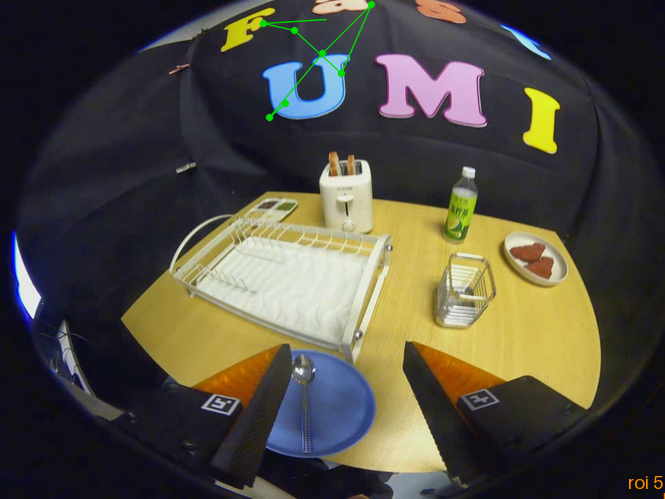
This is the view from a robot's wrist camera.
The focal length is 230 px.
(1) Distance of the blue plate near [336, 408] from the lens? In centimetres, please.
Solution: 22.6
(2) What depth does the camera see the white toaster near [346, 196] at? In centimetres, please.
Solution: 49.0
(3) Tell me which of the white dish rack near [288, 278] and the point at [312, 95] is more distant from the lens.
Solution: point at [312, 95]
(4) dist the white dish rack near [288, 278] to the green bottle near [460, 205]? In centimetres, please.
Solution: 41.6
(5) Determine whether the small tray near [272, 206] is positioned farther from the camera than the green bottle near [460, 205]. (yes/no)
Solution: yes
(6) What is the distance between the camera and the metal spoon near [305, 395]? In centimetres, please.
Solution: 24.3
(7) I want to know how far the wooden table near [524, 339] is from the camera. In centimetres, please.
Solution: 25.0
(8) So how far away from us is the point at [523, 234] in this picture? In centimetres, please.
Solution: 46.0
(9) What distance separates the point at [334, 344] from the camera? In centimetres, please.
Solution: 28.9
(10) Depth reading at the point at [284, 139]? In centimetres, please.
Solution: 74.6
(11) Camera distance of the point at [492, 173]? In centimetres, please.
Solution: 57.8
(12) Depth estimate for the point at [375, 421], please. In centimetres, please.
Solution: 20.9
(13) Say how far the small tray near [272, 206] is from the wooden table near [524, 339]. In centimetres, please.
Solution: 78.7
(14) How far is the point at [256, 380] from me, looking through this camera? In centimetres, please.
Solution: 9.2
